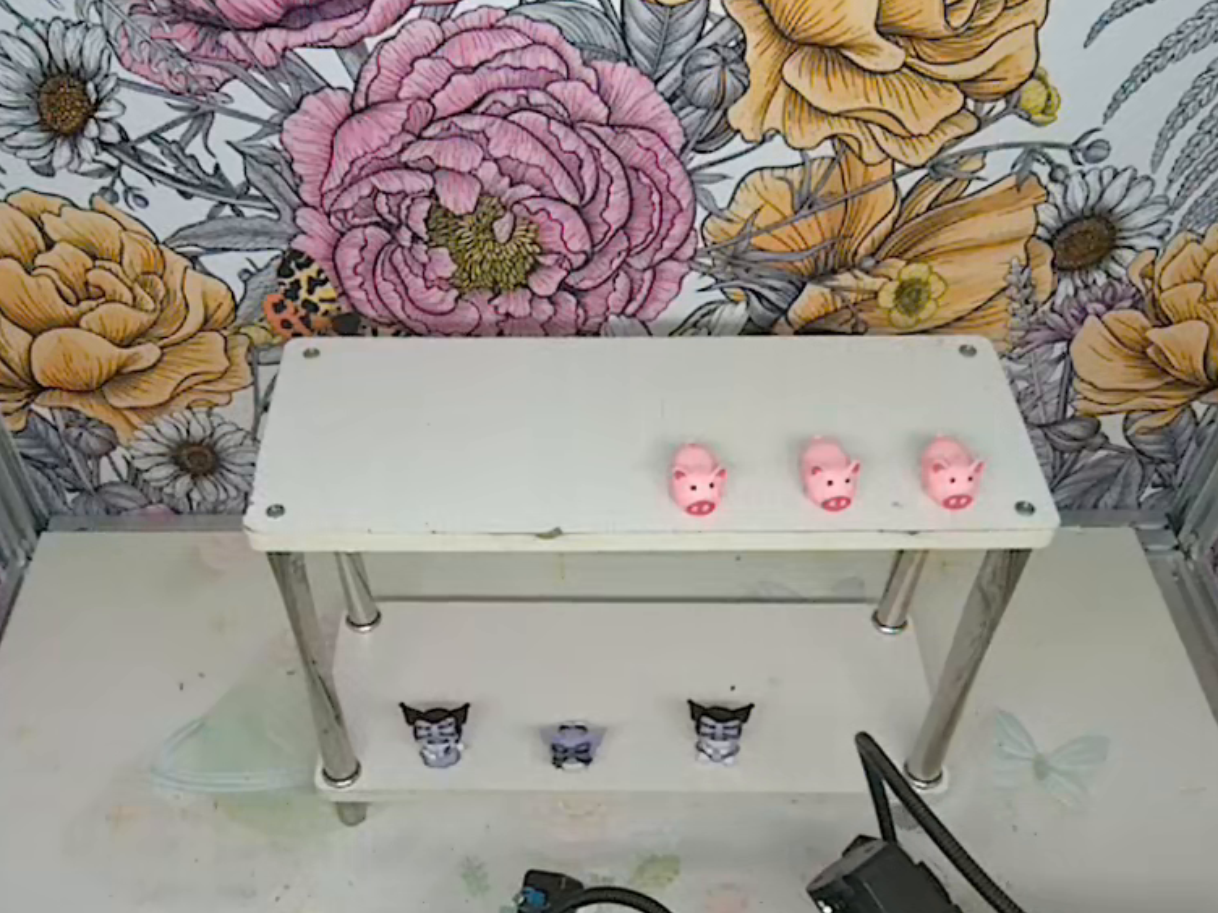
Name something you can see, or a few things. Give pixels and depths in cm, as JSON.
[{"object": "small purple figure toy", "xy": [570, 748], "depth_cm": 94.0}, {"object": "black purple figure toy", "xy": [718, 730], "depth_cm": 94.2}, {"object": "purple black-eared figure toy", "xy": [439, 743], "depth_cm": 94.2}]
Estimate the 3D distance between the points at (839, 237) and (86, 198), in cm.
61.9
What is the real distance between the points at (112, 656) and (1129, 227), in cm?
96.0
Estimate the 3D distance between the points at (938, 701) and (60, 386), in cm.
82.3
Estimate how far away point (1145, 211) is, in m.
1.02
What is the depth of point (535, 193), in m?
1.00
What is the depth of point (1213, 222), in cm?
103.1
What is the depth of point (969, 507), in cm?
75.5
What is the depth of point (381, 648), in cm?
112.4
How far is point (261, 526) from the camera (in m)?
0.74
